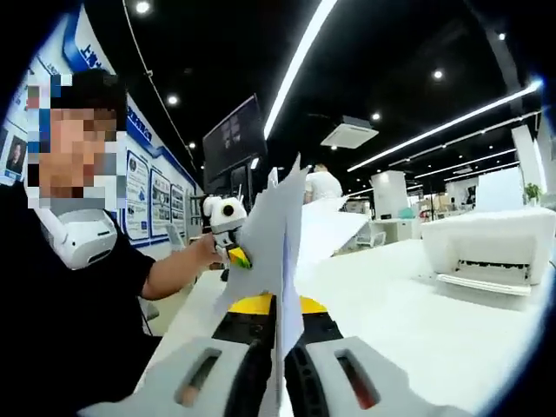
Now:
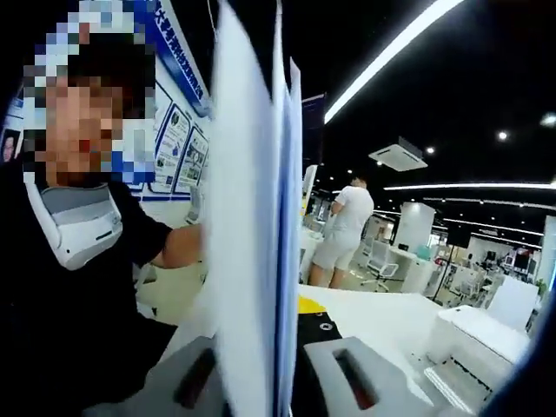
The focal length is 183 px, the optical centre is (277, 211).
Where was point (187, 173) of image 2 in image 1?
[158, 215]
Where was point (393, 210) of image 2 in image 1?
[365, 188]
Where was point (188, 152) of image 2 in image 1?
[153, 195]
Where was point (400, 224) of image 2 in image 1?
[376, 197]
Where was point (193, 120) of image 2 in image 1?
[149, 162]
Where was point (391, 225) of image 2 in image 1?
[367, 203]
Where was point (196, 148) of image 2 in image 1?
[160, 189]
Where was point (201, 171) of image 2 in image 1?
[171, 210]
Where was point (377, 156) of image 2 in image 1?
[329, 141]
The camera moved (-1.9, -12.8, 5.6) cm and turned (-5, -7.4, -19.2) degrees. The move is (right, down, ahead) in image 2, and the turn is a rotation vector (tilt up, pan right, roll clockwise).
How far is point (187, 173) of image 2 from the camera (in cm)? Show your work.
Match in image 1: (158, 215)
Lens distortion: too large to triangulate
Depth by eye ≈ 276.0 cm
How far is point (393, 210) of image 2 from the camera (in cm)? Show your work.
Match in image 1: (365, 188)
Lens distortion: too large to triangulate
Depth by eye ≈ 503.8 cm
